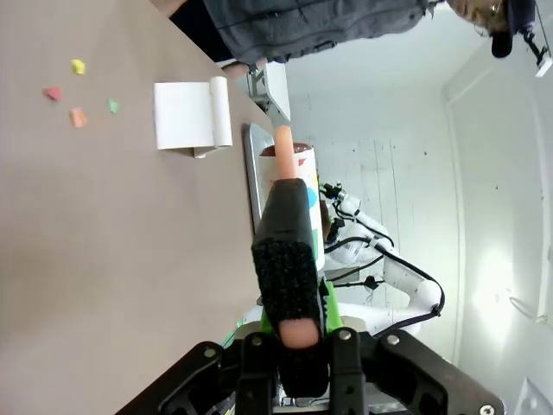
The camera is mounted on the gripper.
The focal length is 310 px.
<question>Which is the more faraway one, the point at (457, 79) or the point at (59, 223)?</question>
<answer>the point at (457, 79)</answer>
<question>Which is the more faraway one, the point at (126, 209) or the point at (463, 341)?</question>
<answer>the point at (463, 341)</answer>
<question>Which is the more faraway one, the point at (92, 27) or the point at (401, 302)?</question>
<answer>the point at (401, 302)</answer>
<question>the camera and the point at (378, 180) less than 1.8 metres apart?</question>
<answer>no</answer>
